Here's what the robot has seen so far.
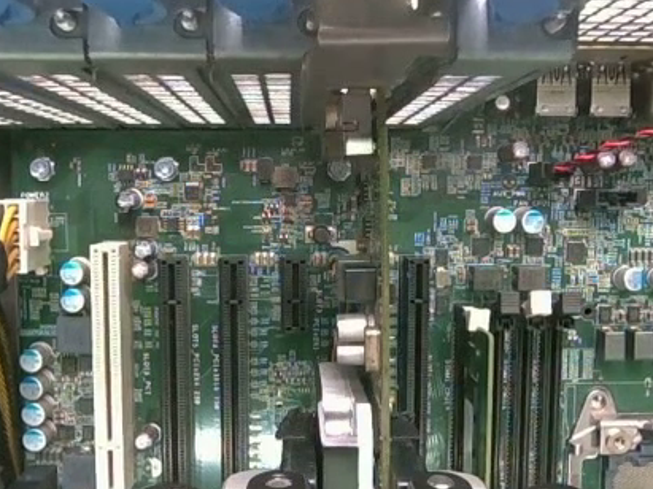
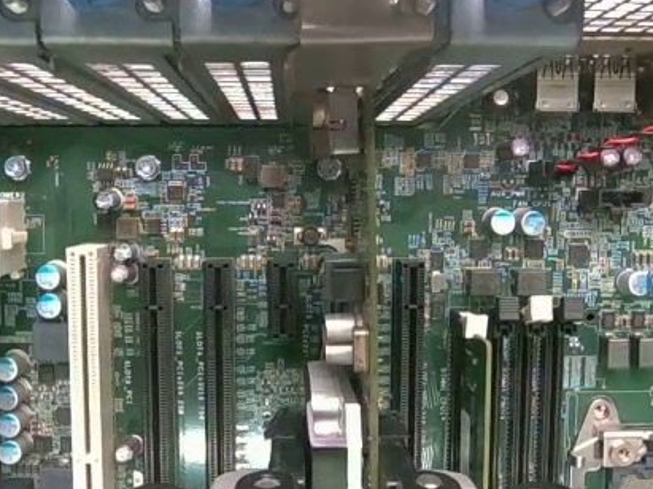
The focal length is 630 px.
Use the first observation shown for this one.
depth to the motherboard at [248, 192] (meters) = 0.214
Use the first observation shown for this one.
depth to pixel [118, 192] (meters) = 0.211
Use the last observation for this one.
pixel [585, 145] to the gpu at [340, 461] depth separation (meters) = 0.084
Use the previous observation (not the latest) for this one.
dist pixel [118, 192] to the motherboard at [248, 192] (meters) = 0.044
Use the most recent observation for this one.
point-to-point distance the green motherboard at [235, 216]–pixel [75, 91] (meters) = 0.079
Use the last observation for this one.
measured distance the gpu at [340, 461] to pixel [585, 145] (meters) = 0.140
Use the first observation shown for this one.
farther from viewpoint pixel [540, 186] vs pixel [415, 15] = pixel [540, 186]
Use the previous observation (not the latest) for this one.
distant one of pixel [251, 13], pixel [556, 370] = pixel [556, 370]
